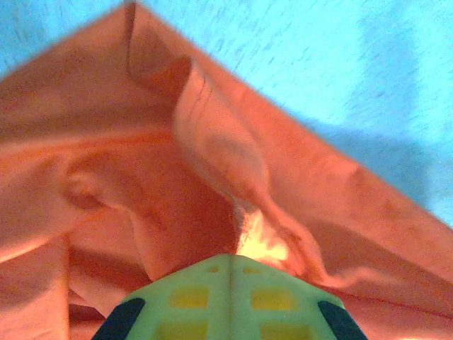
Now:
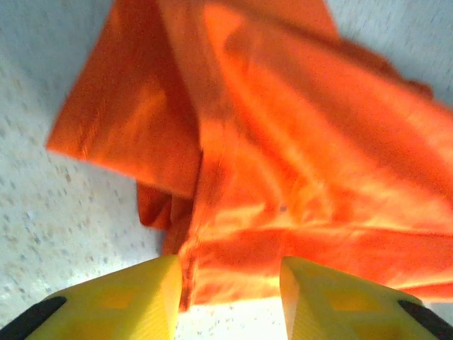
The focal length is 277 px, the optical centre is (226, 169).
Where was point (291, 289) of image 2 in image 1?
on the gripper
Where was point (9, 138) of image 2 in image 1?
out of view
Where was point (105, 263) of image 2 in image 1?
out of view
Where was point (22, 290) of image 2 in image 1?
out of view
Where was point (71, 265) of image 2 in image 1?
out of view
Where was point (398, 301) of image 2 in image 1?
on the gripper
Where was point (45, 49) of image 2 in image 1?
out of view
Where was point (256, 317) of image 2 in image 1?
out of view
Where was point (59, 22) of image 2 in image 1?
out of view
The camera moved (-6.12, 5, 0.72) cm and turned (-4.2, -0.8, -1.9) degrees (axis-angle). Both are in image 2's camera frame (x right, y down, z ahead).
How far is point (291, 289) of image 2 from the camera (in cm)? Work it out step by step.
Same point in image 1: it moves with the camera, so can't triangulate
Depth ≈ 7.8 cm
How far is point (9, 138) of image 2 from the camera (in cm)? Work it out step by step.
Same point in image 1: out of view, so can't triangulate
Depth ≈ 14.2 cm
